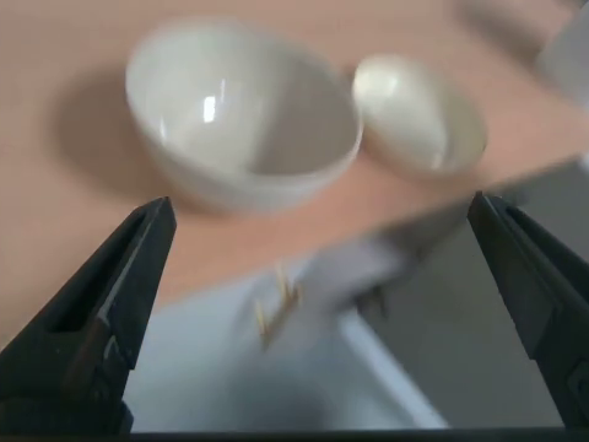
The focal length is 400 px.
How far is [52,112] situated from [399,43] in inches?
14.98

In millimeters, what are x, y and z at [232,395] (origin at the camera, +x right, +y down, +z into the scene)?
(-139, 393, 891)

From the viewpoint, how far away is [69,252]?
18.9 cm

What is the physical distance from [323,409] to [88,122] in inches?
35.11

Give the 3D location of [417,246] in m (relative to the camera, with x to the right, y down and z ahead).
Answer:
(0.227, 0.046, 0.736)

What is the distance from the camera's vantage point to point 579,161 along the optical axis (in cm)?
48.5

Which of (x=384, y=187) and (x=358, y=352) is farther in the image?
(x=358, y=352)

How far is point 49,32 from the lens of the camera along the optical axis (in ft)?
0.91

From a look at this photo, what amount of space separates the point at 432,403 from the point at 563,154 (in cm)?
62.6

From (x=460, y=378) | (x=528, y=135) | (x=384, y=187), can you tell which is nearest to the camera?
(x=384, y=187)

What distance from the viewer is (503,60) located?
555 mm

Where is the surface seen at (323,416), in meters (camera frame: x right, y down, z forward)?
(0.068, 0.464, 0.936)

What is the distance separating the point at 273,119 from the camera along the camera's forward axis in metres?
0.28

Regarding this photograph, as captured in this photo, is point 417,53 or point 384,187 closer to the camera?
point 384,187

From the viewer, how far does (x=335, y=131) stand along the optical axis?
257 millimetres

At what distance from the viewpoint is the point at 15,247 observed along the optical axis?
18.2 cm

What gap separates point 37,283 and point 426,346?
769 millimetres

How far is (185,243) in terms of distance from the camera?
0.700ft

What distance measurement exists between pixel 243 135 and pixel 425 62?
0.29m

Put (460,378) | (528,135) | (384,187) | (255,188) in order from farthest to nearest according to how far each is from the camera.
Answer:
(460,378)
(528,135)
(384,187)
(255,188)

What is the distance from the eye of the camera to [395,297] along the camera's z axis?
2.668 feet

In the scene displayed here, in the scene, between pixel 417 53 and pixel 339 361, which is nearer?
pixel 417 53

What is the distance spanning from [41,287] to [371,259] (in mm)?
590
